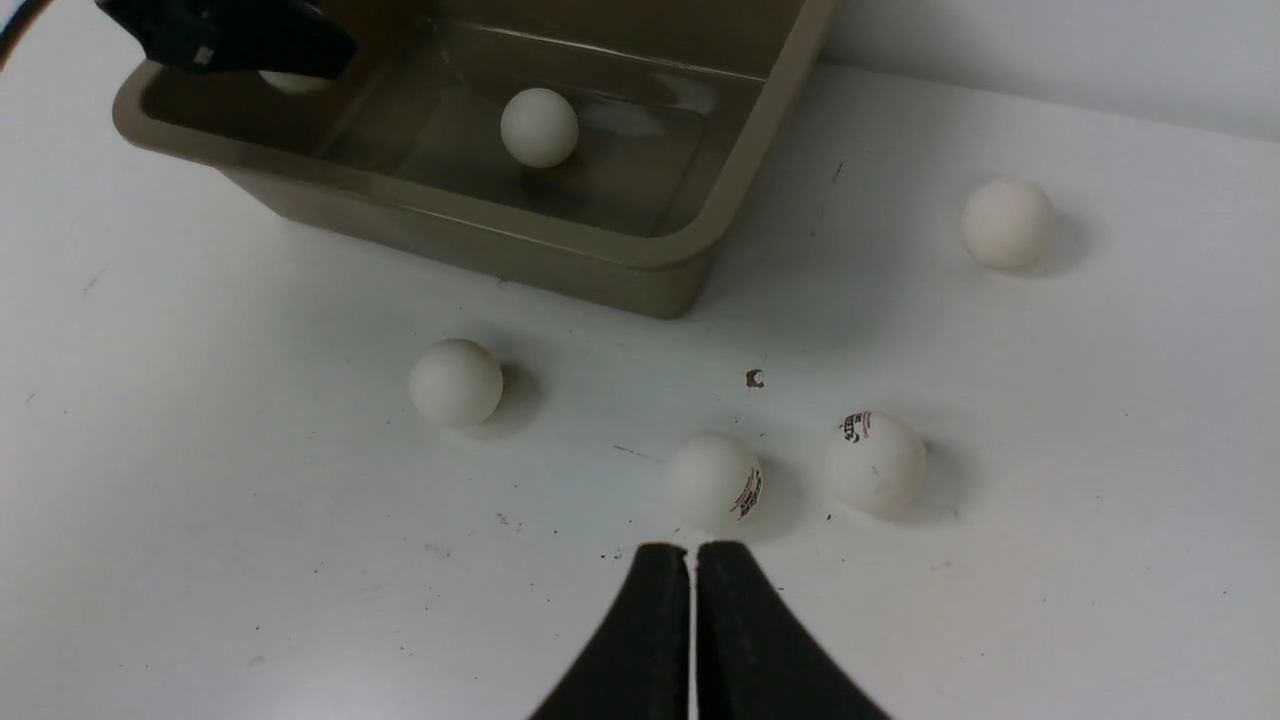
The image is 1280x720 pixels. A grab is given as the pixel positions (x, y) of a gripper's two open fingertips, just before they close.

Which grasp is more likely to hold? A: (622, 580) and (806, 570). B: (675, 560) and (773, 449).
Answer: B

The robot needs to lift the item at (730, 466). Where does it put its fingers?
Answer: [[645, 508], [788, 485]]

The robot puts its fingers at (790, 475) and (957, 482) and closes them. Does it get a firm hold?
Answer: Yes

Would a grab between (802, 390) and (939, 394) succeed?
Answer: No

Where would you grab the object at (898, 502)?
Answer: [[796, 460], [948, 495]]

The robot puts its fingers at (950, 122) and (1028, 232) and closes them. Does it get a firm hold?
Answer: No

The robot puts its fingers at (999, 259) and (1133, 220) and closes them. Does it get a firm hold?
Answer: No

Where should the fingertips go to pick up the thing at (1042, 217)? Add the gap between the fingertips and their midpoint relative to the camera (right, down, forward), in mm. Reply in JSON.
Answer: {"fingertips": [[928, 226], [1077, 253]], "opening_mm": 66, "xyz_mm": [157, -63, 419]}

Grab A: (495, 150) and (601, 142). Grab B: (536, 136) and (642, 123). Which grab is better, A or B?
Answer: A

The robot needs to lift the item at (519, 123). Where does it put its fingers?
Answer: [[493, 168], [602, 135]]

